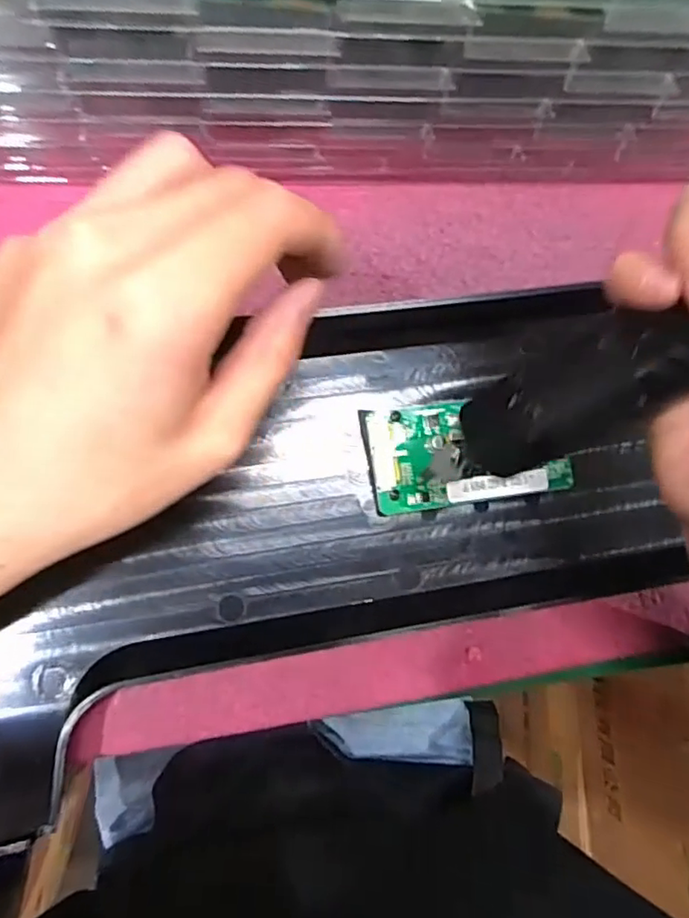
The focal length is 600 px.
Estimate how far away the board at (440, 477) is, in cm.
28.3
